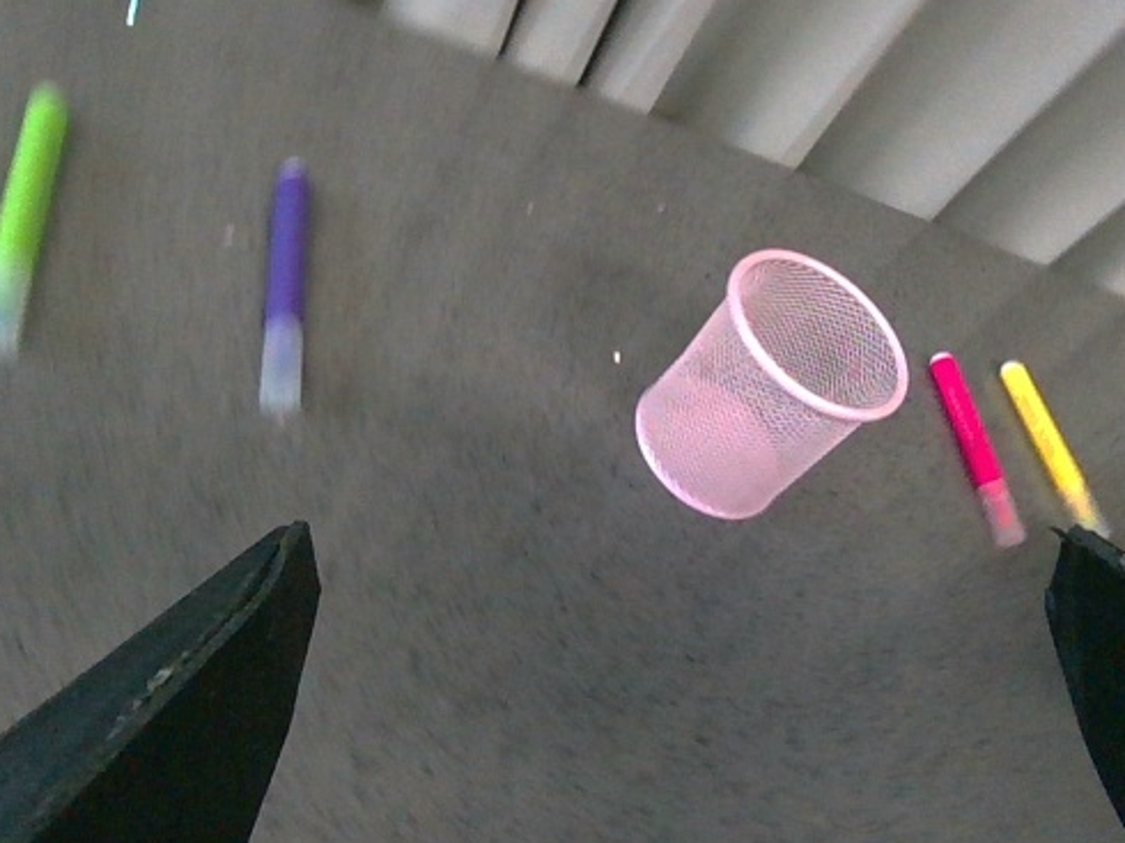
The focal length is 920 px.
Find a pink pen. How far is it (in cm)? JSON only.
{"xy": [976, 451], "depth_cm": 55.4}
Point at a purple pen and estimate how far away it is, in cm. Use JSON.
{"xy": [288, 210], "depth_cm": 41.1}
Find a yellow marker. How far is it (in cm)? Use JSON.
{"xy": [1018, 382], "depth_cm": 63.2}
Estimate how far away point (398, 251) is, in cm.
44.0
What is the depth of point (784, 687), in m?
0.393
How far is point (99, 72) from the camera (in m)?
0.418
